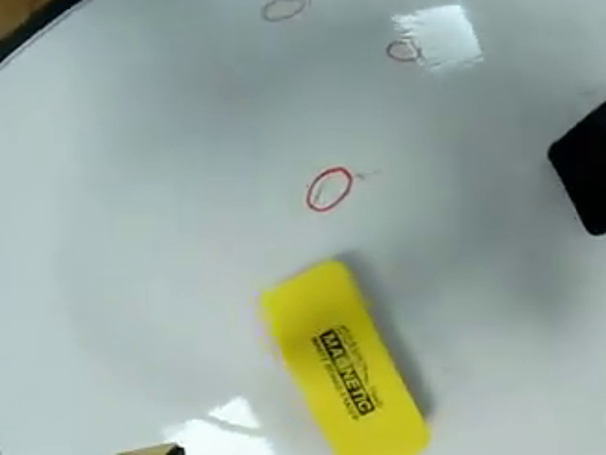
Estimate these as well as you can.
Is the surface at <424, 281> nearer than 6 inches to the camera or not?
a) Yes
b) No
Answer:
b) No
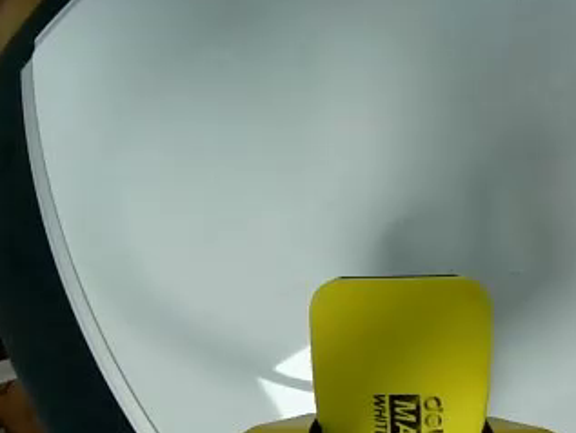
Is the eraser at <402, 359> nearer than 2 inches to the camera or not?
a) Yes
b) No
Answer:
b) No
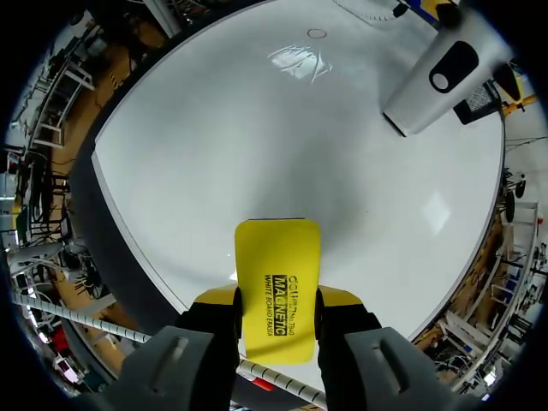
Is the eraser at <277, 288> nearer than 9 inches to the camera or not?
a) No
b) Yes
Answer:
b) Yes
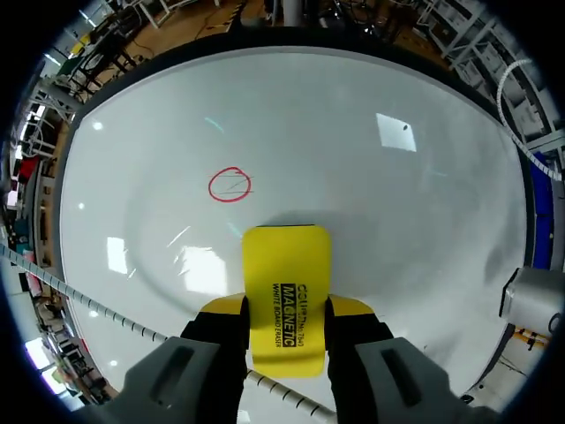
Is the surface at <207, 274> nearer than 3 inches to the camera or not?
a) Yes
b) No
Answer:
b) No
